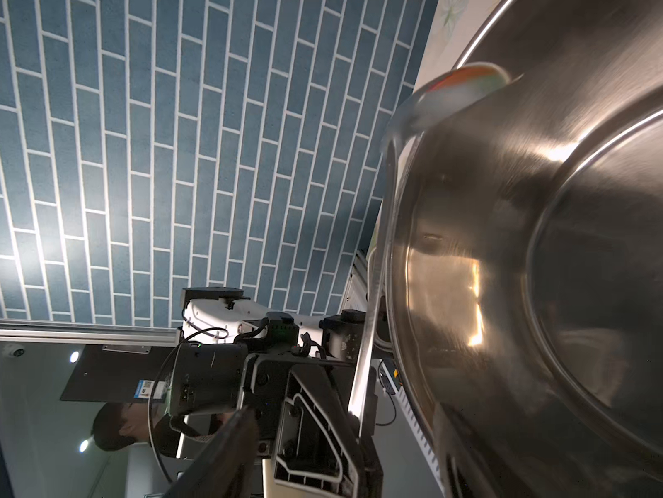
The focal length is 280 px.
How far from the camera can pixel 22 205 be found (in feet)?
1.892

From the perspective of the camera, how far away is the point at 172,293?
717 millimetres

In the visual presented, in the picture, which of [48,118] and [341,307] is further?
[341,307]

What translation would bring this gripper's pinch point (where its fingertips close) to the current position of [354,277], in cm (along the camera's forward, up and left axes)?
(69.4, -2.4, -6.6)

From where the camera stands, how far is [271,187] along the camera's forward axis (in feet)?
2.209

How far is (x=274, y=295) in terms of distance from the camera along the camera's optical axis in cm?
79.2

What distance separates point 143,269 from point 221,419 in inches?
22.30

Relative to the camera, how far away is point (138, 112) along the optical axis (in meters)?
0.565

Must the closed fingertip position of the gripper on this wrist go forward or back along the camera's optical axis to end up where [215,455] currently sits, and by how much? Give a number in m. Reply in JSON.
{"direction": "back", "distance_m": 0.020}

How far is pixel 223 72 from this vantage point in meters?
0.572

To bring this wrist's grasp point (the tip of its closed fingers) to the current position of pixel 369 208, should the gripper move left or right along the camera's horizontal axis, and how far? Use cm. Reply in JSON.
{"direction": "right", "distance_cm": 10.2}

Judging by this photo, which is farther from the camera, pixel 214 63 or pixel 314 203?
pixel 314 203

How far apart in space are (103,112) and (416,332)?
0.685 meters

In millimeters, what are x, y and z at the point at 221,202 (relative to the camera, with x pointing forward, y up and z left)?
(661, 99, 255)

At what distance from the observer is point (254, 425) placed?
0.327 ft

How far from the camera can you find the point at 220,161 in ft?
2.061

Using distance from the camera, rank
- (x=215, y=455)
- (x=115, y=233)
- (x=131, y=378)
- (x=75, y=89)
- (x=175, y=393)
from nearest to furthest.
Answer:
(x=215, y=455) < (x=175, y=393) < (x=75, y=89) < (x=115, y=233) < (x=131, y=378)

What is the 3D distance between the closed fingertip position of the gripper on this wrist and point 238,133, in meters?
0.629

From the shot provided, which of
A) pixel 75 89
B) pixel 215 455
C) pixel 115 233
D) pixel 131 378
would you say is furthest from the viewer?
pixel 131 378

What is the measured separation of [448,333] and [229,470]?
154 millimetres

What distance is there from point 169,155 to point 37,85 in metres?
0.221

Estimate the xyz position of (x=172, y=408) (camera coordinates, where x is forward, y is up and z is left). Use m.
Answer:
(0.221, -0.119, 0.127)

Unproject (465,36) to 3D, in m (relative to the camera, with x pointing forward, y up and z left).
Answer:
(0.476, 0.333, -0.226)

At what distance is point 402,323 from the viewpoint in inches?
7.13

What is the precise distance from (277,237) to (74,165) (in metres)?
0.426

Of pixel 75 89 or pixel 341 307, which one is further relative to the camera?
pixel 341 307

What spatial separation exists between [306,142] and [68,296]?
0.645 m
